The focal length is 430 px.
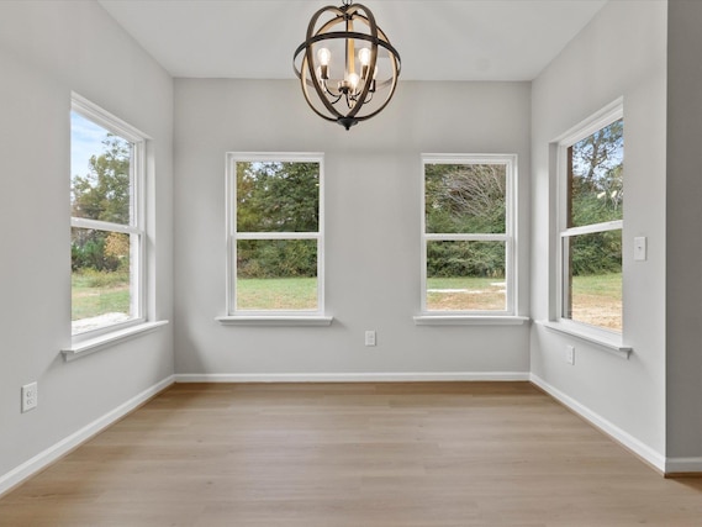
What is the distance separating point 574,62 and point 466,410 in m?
2.70

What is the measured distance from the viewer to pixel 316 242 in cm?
400

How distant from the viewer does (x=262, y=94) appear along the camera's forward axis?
3936mm

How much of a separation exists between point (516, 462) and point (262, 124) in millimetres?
3300

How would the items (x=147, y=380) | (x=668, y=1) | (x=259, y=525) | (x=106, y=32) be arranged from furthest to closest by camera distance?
1. (x=147, y=380)
2. (x=106, y=32)
3. (x=668, y=1)
4. (x=259, y=525)

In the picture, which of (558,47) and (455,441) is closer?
(455,441)

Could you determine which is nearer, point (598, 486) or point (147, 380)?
point (598, 486)

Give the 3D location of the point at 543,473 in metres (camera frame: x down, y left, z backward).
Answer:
(1.10, -1.01, -2.26)

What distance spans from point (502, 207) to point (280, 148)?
211 centimetres

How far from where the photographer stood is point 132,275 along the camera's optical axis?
3.56m

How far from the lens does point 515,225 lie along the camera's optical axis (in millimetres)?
3971

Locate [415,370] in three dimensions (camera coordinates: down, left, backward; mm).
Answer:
(981, -589, -3956)

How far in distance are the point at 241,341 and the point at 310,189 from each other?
1514mm

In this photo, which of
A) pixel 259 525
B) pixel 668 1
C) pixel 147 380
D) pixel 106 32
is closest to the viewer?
pixel 259 525

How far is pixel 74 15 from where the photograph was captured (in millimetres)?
2671

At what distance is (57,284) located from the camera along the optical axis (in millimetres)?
2533

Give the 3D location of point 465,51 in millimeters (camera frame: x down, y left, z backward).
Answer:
(-1662, -901, -3381)

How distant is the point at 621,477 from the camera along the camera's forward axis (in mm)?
2206

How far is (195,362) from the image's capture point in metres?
3.98

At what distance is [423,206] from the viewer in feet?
13.0

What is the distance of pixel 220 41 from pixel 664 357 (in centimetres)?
356

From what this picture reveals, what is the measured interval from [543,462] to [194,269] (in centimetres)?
313

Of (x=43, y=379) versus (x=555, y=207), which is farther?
(x=555, y=207)
